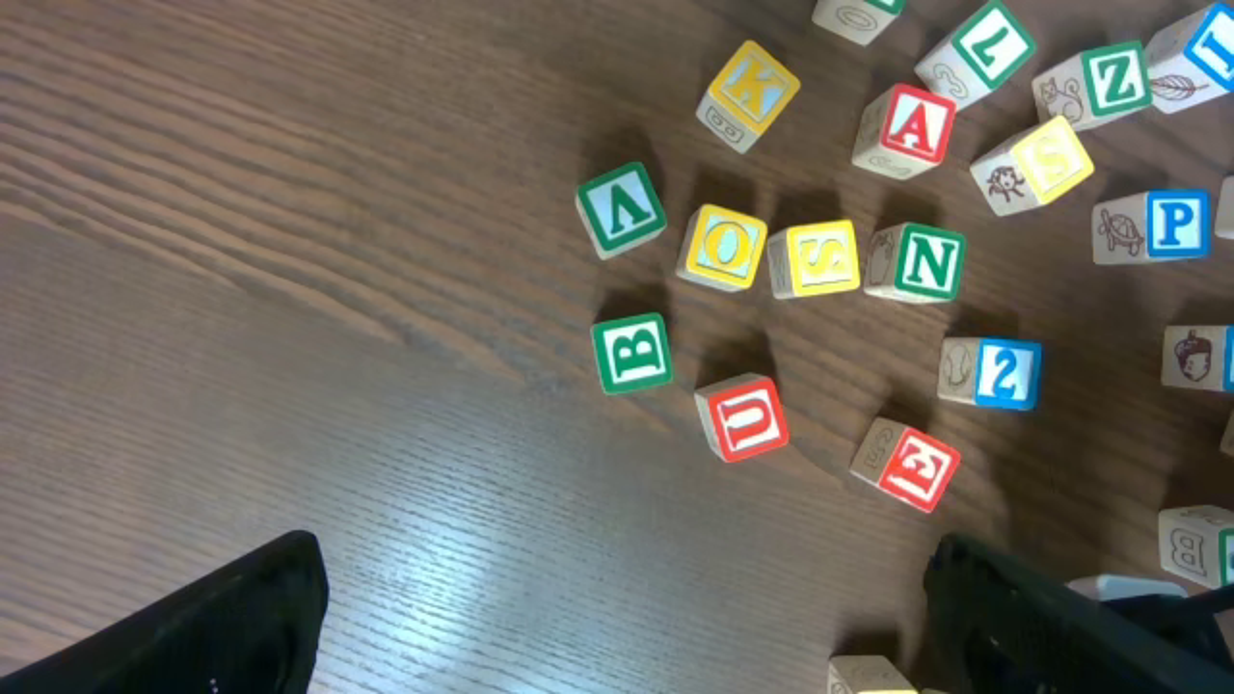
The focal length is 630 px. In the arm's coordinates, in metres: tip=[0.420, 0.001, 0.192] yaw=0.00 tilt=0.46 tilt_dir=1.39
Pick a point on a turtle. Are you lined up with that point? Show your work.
Turtle: at (1115, 228)
Where the gripper would land: (579, 419)
Error right in the picture ≈ 0.252 m
Error up in the picture ≈ 0.094 m
Picture right, in the arm's axes = (cos(yaw), sin(yaw)) = (cos(0.00), sin(0.00)) = (1.000, 0.000)
Picture up, in the arm's axes = (-sin(yaw), cos(yaw)) = (0.000, 1.000)
Move = error right × picture right + error up × picture up = 0.252 × (1.000, 0.000) + 0.094 × (0.000, 1.000) = (0.252, 0.094) m
New position = tip + move = (0.420, 0.001) + (0.252, 0.094) = (0.672, 0.095) m
Length of the move = √(0.252² + 0.094²) = 0.269 m
Lined up (within 0.02 m)? 0.269 ≥ 0.02, so no
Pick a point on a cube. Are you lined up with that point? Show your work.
Cube: at (752, 89)
Where the gripper would land: (579, 419)
Error right in the picture ≈ 0.070 m
Error up in the picture ≈ 0.144 m
Picture right, in the arm's axes = (cos(yaw), sin(yaw)) = (cos(0.00), sin(0.00)) = (1.000, 0.000)
Picture up, in the arm's axes = (-sin(yaw), cos(yaw)) = (0.000, 1.000)
Move = error right × picture right + error up × picture up = 0.070 × (1.000, 0.000) + 0.144 × (0.000, 1.000) = (0.070, 0.144) m
New position = tip + move = (0.420, 0.001) + (0.070, 0.144) = (0.490, 0.145) m
Length of the move = √(0.070² + 0.144²) = 0.160 m
Lined up (within 0.02 m)? 0.160 ≥ 0.02, so no
